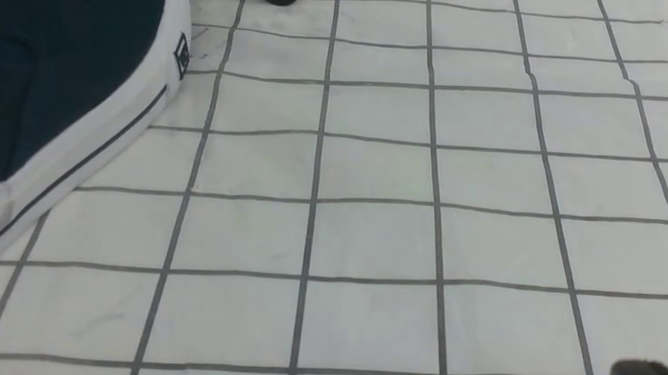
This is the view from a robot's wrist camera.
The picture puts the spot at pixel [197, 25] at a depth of 486 millimetres.
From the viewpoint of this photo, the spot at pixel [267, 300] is 321 millimetres away.
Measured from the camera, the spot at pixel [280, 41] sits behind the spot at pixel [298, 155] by 82 millimetres.
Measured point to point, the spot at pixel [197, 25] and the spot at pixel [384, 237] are 205 millimetres apart.
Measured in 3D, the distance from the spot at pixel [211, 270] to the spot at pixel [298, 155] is 83 millimetres.
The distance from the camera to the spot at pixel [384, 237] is 348 millimetres.
